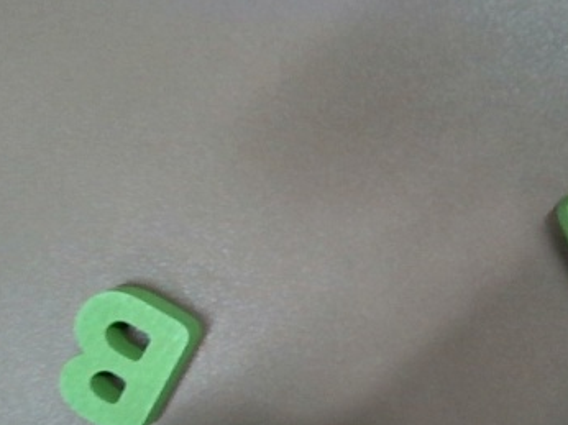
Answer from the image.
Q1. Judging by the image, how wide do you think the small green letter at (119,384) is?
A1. About 1.0 inches

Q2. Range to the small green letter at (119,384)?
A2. About 5.9 inches

